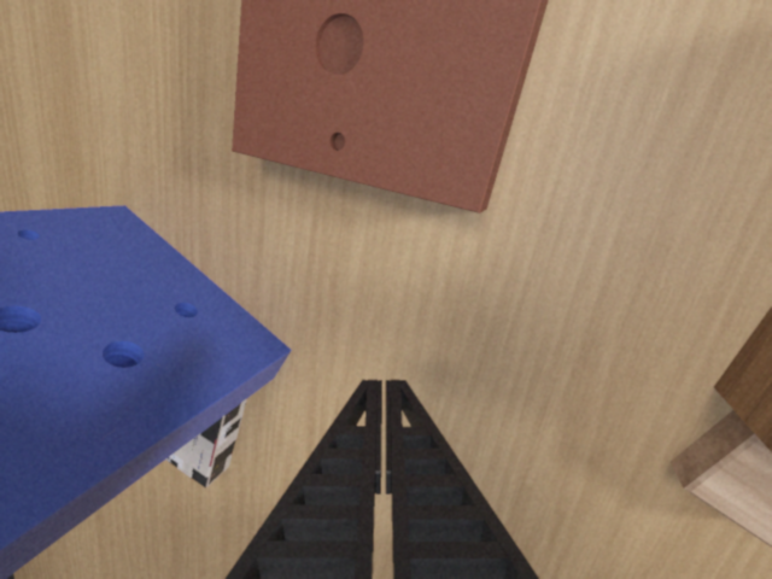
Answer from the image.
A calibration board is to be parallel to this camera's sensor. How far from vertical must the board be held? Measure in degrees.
64

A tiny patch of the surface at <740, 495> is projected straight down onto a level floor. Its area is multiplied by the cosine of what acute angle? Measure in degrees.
0

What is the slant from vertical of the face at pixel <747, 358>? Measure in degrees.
0

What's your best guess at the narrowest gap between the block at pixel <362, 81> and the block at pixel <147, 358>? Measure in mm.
89

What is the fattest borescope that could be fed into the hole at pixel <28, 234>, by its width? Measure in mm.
8

